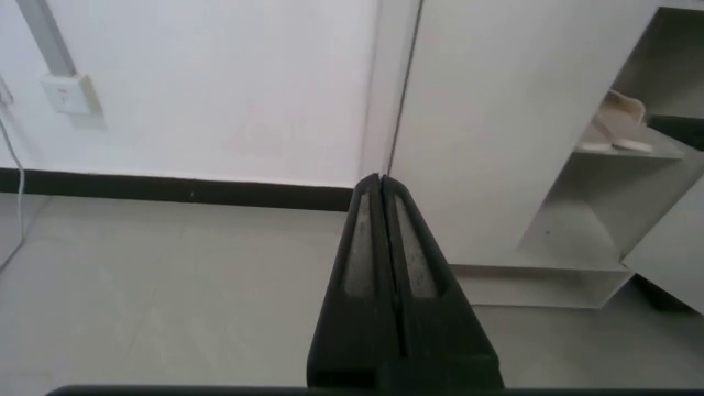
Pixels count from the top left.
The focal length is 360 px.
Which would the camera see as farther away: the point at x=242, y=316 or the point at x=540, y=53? point at x=242, y=316
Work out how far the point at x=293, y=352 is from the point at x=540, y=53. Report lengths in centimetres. 54.0
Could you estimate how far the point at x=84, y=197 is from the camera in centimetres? 76.4
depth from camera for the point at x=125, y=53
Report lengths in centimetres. 59.4
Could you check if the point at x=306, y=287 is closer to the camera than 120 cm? Yes
